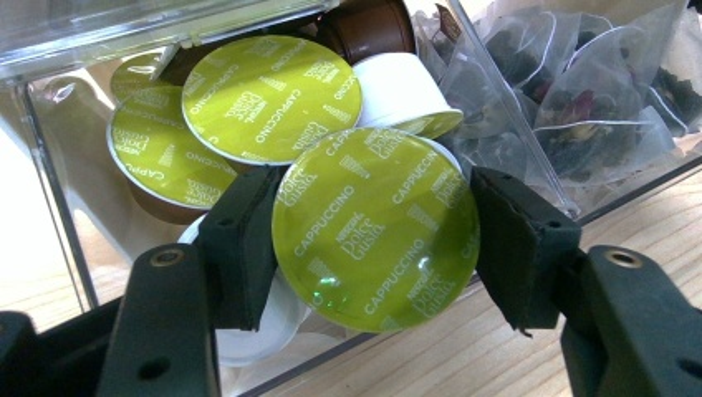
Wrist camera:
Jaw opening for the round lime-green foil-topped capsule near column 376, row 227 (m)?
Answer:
Looks like 0.048 metres.
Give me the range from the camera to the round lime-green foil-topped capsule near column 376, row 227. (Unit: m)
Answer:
The round lime-green foil-topped capsule near column 376, row 227 sits about 0.081 metres away.
